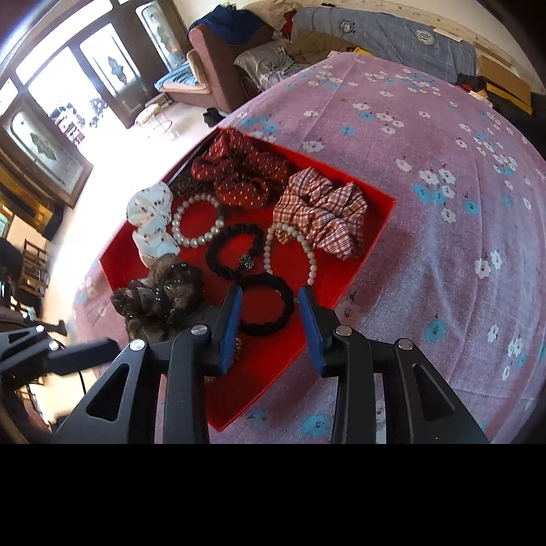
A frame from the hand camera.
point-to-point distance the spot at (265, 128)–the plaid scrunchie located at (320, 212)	18 cm
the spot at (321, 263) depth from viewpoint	17 cm
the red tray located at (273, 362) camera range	15 cm
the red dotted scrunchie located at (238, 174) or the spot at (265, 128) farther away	The spot at (265, 128)
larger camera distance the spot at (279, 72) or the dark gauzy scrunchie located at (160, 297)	The spot at (279, 72)
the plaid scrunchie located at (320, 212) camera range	16 cm
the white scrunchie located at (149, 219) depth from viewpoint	17 cm
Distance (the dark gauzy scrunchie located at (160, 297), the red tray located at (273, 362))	11 cm
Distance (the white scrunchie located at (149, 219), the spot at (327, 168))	17 cm
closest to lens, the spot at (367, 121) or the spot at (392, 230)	The spot at (392, 230)
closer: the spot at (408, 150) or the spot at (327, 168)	The spot at (327, 168)
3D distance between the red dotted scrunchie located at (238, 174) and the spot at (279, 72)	137 cm
